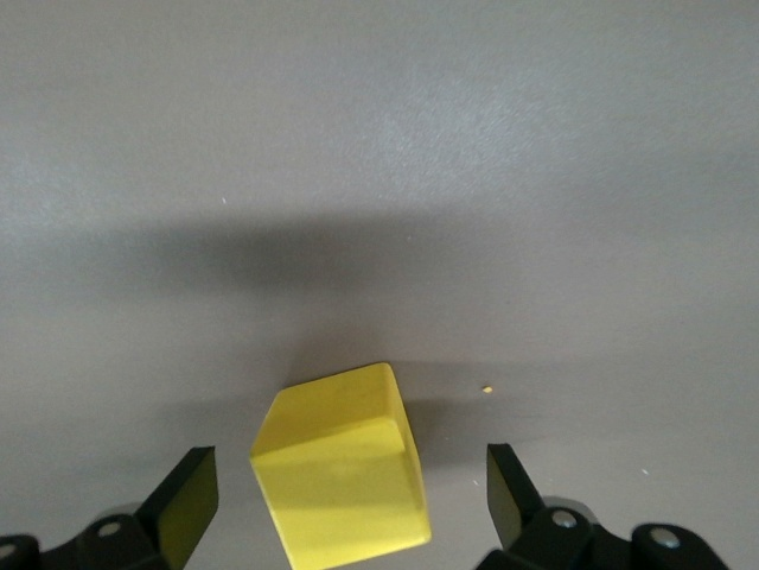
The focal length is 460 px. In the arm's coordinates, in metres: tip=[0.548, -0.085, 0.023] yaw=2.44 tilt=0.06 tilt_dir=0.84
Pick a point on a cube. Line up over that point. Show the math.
Cube: pixel (343, 469)
Going straight down, the gripper lands at: (352, 454)
Offset right in the image ≈ -0.002 m
Offset up in the image ≈ 0.005 m (measured in the arm's xy plane; from this camera angle, the point appears below the landing spot)
Image right, in the arm's axes = (cos(yaw), sin(yaw)) = (cos(2.44), sin(2.44)) = (-0.764, 0.645)
Image up, in the arm's axes = (-sin(yaw), cos(yaw)) = (-0.645, -0.764)
Move = offset right × image right + offset up × image up = -0.002 × (-0.764, 0.645) + 0.005 × (-0.645, -0.764) = (-0.002, -0.005) m
New position = tip + move = (0.548, -0.085) + (-0.002, -0.005) = (0.546, -0.090) m
Distance to move = √((-0.002)² + (-0.005)²) = 0.005 m
Lined up before moving (within 0.02 m)? 0.005 < 0.02, so yes
